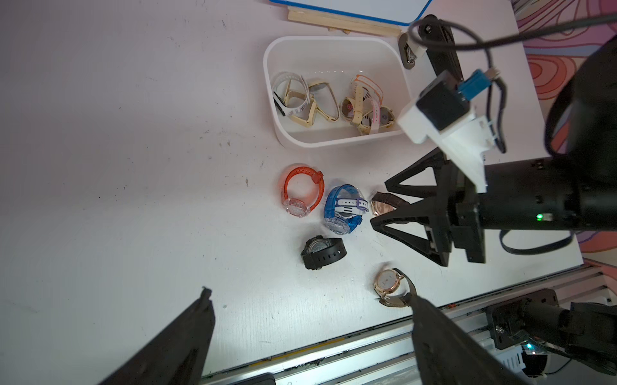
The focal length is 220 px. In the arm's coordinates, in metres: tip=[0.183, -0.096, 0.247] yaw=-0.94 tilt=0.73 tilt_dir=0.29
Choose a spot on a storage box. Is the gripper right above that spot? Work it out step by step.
Storage box: at (316, 144)
Spot straight below the gripper: (263, 260)
Error right in the image ≈ 0.065 m
Error up in the image ≈ 0.155 m
Image right, in the arm's axes = (cos(yaw), sin(yaw)) = (cos(-0.94), sin(-0.94)) = (0.590, -0.808)
Image up, in the arm's axes = (-sin(yaw), cos(yaw)) = (0.808, 0.590)
Move = error right * image right + error up * image up = 0.065 * (0.590, -0.808) + 0.155 * (0.808, 0.590) = (0.164, 0.039) m
Goal = tip + move = (0.183, -0.096) + (0.164, 0.039) = (0.347, -0.057) m
Length of the move = sqrt(0.164^2 + 0.039^2) = 0.169 m
Lined up (within 0.02 m)? 0.169 >= 0.02, so no
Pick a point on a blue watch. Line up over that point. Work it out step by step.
Blue watch: at (342, 209)
Spot straight below the gripper: (263, 260)
Error right in the image ≈ 0.115 m
Error up in the image ≈ 0.071 m
Image right, in the arm's axes = (cos(yaw), sin(yaw)) = (cos(-0.94), sin(-0.94)) = (0.590, -0.808)
Image up, in the arm's axes = (-sin(yaw), cos(yaw)) = (0.808, 0.590)
Move = error right * image right + error up * image up = 0.115 * (0.590, -0.808) + 0.071 * (0.808, 0.590) = (0.125, -0.051) m
Goal = tip + move = (0.183, -0.096) + (0.125, -0.051) = (0.308, -0.147) m
Length of the move = sqrt(0.125^2 + (-0.051)^2) = 0.135 m
Already lined up (within 0.02 m)? 0.135 >= 0.02, so no
